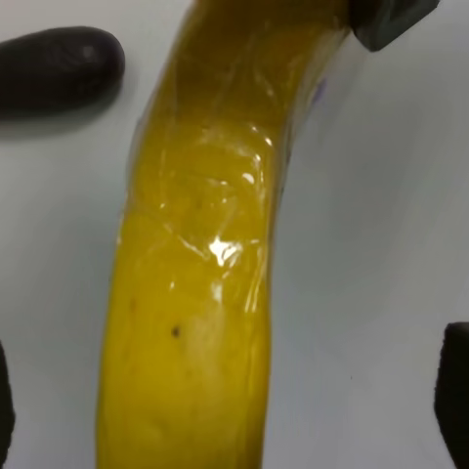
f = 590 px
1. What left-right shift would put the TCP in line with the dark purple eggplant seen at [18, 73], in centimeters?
Probably 9.7 centimetres to the left.
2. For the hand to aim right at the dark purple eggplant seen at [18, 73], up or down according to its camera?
Up.
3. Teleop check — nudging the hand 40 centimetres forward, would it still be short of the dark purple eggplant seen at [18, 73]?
no
